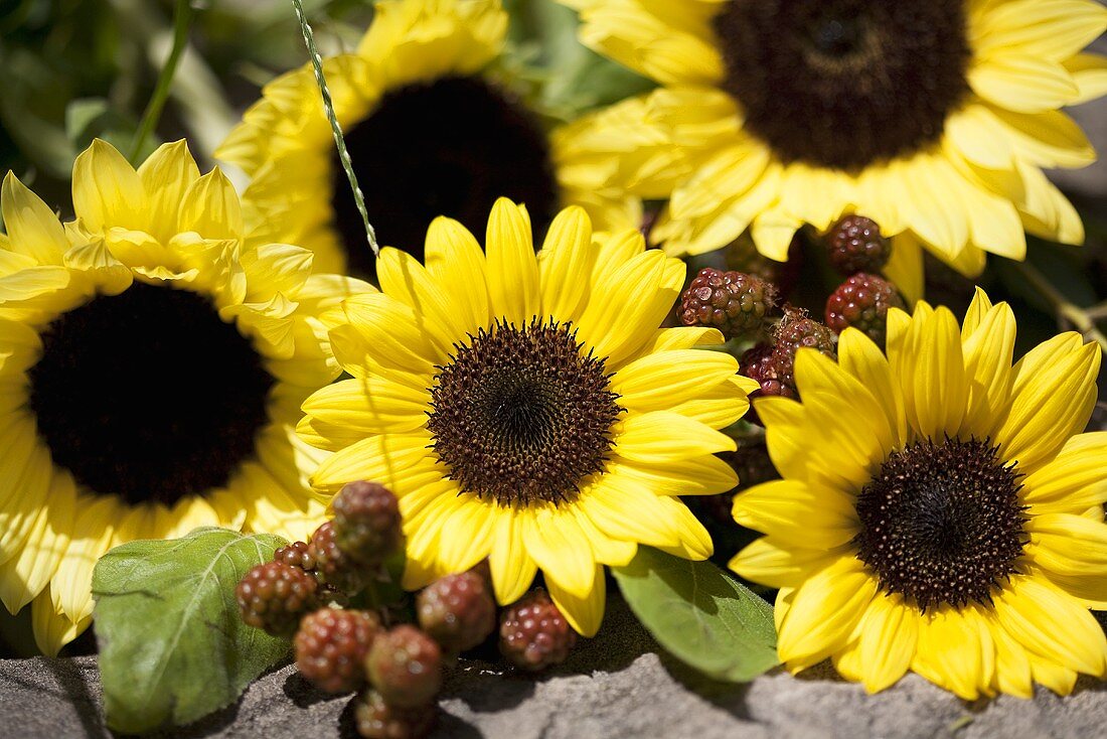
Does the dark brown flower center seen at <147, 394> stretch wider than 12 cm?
No
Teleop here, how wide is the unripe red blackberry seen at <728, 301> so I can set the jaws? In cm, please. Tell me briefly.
Width-wise, the unripe red blackberry seen at <728, 301> comes in at 1.5 cm.
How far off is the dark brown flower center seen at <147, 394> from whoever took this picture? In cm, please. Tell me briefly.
From the lens, the dark brown flower center seen at <147, 394> is about 37.9 cm away.
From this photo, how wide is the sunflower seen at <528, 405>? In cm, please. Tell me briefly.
To grasp the sunflower seen at <528, 405>, the gripper must open about 9.6 cm.
